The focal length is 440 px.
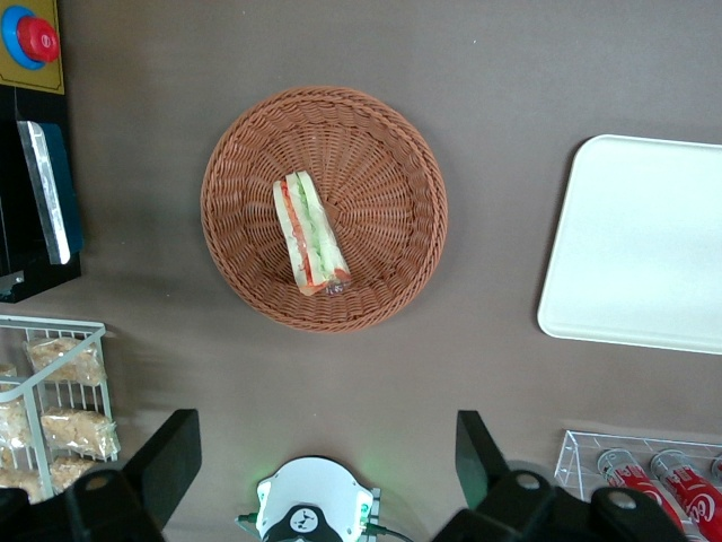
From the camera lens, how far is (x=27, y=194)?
18.71 inches

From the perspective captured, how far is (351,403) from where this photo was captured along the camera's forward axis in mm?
659

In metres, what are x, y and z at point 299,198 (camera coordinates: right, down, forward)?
(-0.075, -0.092, 0.510)

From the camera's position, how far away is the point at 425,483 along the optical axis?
69.9cm

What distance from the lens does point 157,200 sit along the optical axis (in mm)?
577

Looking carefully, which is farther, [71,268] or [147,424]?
[147,424]

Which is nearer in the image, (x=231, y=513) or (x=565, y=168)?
(x=565, y=168)

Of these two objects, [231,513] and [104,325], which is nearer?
[104,325]

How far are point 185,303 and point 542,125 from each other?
52.5 centimetres

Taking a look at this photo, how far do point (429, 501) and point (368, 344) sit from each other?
0.301 m

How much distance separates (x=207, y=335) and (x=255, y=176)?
0.814 ft

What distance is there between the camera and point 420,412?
657 millimetres

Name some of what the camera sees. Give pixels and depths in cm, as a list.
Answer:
- tray (643, 237): 55.1 cm
- sandwich (310, 230): 48.9 cm
- basket (384, 147): 52.6 cm

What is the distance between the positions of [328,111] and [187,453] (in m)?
0.433

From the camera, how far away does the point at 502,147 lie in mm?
529

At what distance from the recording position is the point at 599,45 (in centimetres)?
48.8

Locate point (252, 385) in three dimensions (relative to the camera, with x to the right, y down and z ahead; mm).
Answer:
(-169, 164, 660)

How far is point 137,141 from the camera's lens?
55.3 centimetres
